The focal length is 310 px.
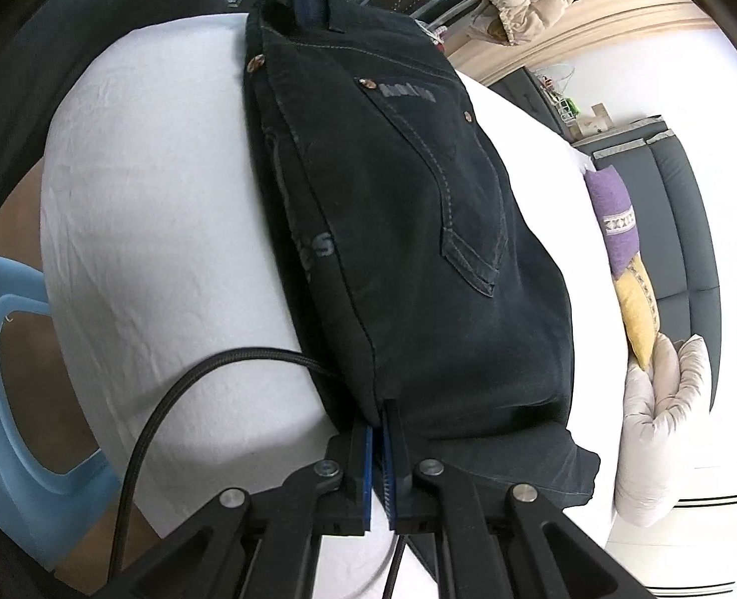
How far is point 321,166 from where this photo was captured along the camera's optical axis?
13.4cm

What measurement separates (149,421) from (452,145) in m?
0.218

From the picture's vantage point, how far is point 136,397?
0.287 feet

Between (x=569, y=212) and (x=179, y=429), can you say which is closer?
(x=179, y=429)

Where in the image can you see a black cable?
(179, 381)

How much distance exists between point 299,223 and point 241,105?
0.277 feet

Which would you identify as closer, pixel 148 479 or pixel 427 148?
pixel 148 479

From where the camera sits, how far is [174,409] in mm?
96

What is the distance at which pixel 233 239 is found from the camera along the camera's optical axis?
12.2cm

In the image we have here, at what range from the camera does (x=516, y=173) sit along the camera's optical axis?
1.119ft

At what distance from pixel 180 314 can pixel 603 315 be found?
858 mm

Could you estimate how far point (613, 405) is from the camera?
0.684 meters

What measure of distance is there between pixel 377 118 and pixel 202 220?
105 mm

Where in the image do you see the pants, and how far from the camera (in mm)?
(419, 221), 148 mm

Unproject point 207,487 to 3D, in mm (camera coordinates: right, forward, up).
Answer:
(-67, 95, -75)

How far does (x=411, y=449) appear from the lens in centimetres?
8.6

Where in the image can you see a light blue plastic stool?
(15, 396)

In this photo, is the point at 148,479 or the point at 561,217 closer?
the point at 148,479

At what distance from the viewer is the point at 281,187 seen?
0.426 ft

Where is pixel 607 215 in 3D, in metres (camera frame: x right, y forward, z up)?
(0.898, 0.874, 0.342)
